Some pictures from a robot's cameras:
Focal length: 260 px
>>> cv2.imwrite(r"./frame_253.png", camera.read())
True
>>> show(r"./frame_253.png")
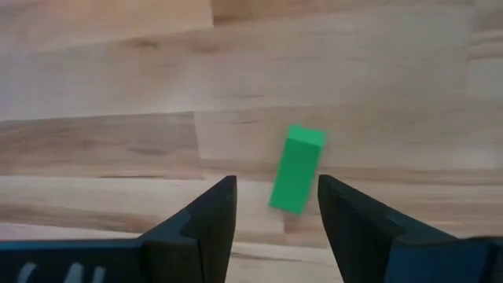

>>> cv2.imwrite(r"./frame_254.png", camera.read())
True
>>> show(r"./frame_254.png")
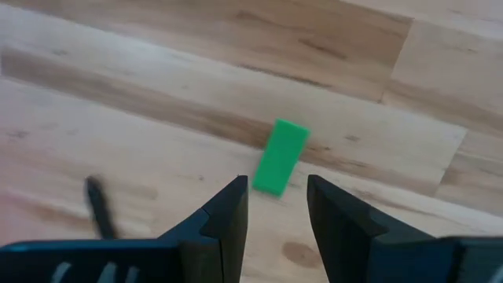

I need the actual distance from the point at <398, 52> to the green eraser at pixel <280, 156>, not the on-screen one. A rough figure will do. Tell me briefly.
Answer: Approximately 83 mm.
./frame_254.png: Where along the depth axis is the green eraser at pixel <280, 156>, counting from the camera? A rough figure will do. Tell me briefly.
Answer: Estimated at 150 mm.
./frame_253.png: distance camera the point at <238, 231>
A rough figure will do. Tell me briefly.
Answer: Approximately 167 mm.
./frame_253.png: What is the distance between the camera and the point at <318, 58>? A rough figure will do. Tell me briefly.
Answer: Close to 128 mm.
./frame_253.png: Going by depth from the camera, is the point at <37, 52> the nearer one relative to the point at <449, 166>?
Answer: no
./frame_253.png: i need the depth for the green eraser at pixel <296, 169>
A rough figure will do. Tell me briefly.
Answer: About 140 mm from the camera.
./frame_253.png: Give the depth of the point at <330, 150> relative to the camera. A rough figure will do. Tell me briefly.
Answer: It's about 139 mm away.
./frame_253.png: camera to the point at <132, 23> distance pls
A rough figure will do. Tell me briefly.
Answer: About 145 mm.
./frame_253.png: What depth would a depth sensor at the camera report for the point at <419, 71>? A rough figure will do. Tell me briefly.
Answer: Its depth is about 119 mm.
